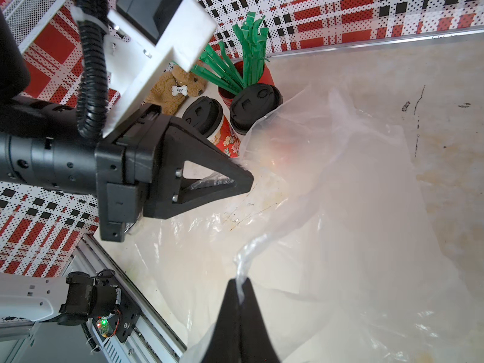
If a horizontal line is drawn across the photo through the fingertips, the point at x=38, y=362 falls below it.
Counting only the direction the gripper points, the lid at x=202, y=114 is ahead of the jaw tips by 0.312 m.
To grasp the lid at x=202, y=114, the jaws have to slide left.
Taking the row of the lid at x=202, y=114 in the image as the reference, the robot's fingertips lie below it.
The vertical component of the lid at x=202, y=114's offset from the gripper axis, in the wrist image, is 0.019 m up.
